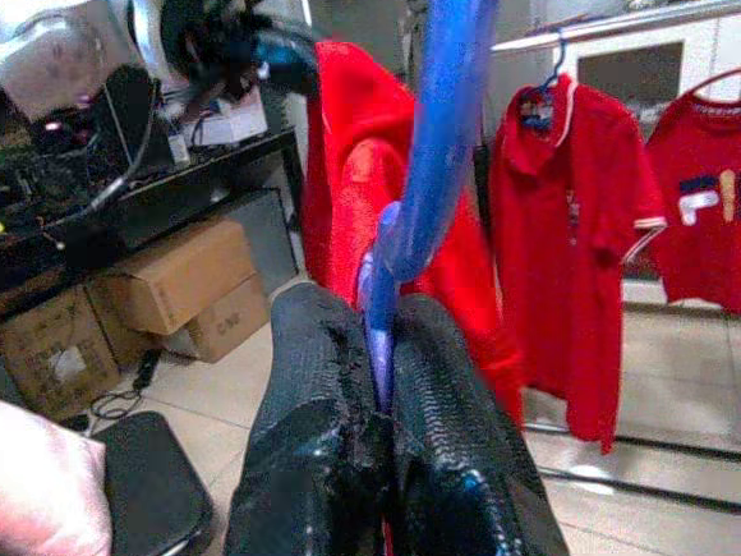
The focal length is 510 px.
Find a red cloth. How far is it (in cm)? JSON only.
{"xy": [575, 191], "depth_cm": 83.8}
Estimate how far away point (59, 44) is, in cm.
28.5
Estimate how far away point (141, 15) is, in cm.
28.6
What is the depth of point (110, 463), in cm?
92.6
